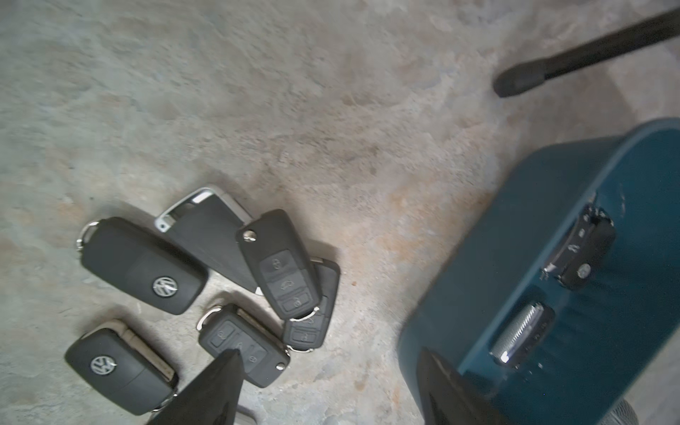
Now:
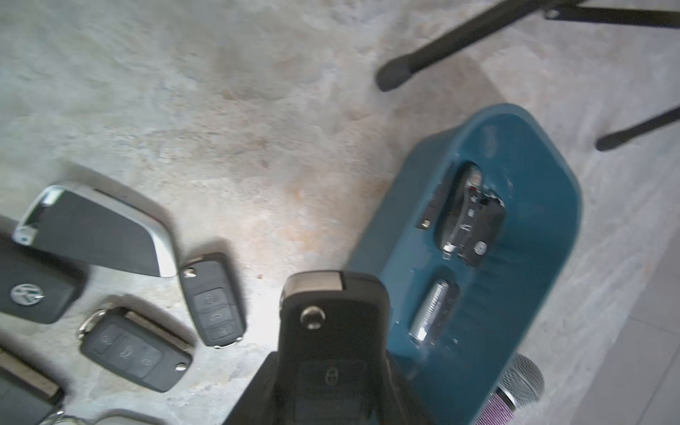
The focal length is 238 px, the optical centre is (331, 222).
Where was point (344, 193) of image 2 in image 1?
[444, 204]
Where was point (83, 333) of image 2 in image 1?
[201, 326]
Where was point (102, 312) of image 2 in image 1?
[218, 308]
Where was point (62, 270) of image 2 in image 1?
[191, 266]
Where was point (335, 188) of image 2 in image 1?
[436, 198]
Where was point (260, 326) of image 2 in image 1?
[347, 332]
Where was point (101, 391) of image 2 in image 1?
hidden
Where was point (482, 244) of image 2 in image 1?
[587, 267]
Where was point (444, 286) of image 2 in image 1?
[539, 309]
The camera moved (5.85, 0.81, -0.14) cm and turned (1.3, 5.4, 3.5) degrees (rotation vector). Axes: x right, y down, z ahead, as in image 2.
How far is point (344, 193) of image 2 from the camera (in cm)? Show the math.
Match in image 1: (444, 204)
Lens distortion: small
Corrected for the turn = (444, 204) rotated by (-1.3, -5.4, -3.5) degrees = (416, 204)
Parallax in x = 416 - 344 = 72 px
Pixels from centre = 416 - 331 = 85 px
Depth = (focal length * move right - pixels from centre * move ahead) / parallax = (238 * 5.85 - 85 * (-0.14)) / 72 = (1392.3 - (-11.9)) / 72 = 1404.2 / 72 = 19.5 cm
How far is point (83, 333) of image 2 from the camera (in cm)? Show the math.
Match in image 1: (201, 326)
Lens distortion: small, but non-square pixels can throw off triangulation
Depth ~ 14.9 cm
